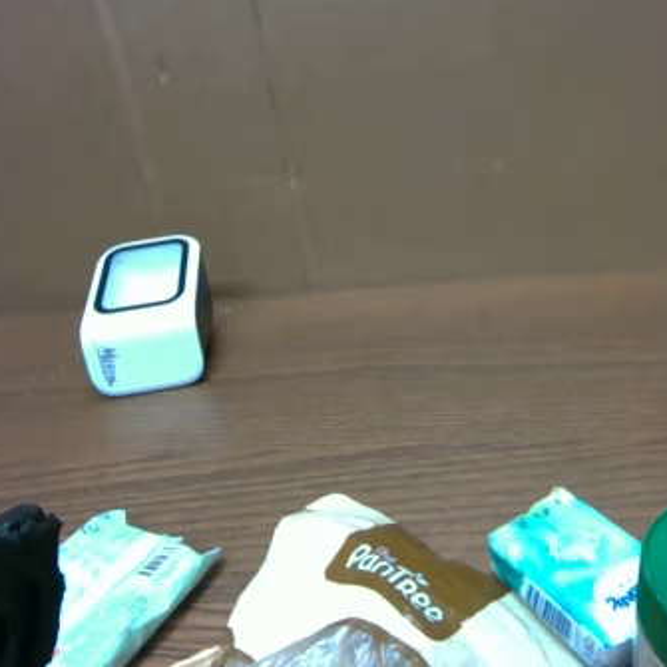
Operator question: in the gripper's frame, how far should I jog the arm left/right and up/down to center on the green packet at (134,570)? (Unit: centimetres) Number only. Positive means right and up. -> (-13.0, -17.8)
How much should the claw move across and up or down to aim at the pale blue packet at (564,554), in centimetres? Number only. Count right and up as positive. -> (7.4, -14.8)
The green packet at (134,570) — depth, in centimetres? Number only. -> 31.5
